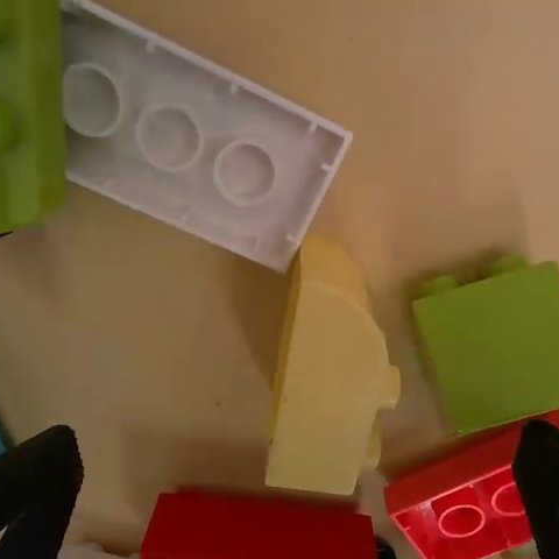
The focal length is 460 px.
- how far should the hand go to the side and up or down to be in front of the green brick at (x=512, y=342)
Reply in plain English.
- The alignment correction needed for the green brick at (x=512, y=342) in the end effector's frame is 45 mm to the right and 19 mm up.
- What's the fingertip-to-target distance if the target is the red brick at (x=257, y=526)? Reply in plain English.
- Straight-line range from the fingertips to the red brick at (x=257, y=526): 54 mm.
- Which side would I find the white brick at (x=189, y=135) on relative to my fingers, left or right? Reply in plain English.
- The white brick at (x=189, y=135) lies to the gripper's left.
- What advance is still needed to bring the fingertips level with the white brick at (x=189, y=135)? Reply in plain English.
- The forward distance from the fingertips along the gripper's axis to the white brick at (x=189, y=135) is 23 mm.
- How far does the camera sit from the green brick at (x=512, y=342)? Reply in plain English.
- The camera's distance to the green brick at (x=512, y=342) comes out to 96 mm.
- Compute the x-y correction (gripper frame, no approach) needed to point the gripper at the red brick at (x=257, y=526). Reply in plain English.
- The alignment correction needed for the red brick at (x=257, y=526) in the gripper's frame is 12 mm to the left and 50 mm down.
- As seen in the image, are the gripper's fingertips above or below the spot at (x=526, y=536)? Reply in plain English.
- In the image, the gripper's fingertips are above the spot at (x=526, y=536).
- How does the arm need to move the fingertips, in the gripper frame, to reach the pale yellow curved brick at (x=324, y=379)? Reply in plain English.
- The end effector reaches the pale yellow curved brick at (x=324, y=379) with its fingertips after moving 5 mm to the right, 18 mm up and 0 mm back.
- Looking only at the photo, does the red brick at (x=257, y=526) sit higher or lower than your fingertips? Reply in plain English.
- In the photo, the red brick at (x=257, y=526) appears lower than the fingertips.
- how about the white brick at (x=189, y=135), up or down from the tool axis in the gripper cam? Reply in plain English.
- Seen from the hand camera, aiming at the white brick at (x=189, y=135) calls for a shift up.
